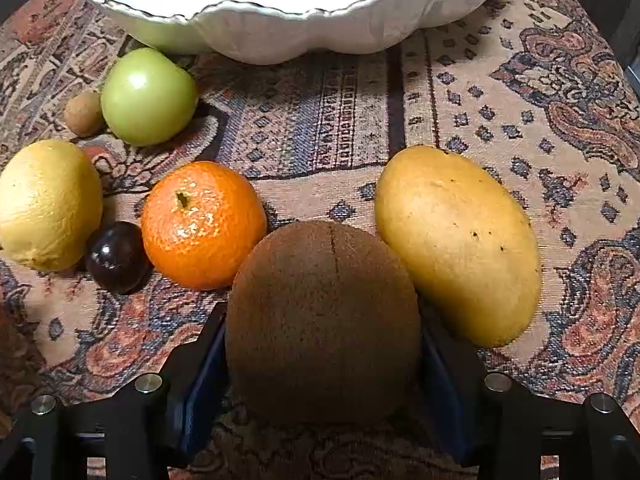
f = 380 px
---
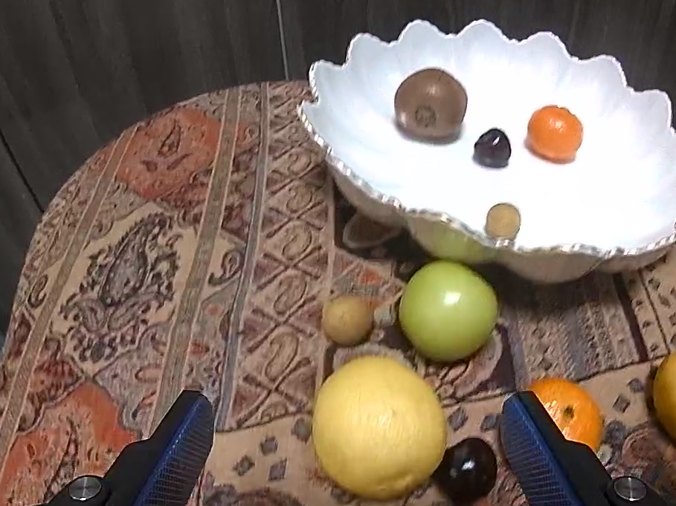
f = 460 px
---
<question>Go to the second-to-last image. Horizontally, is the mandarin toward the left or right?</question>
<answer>Left</answer>
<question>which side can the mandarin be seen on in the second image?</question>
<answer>Right</answer>
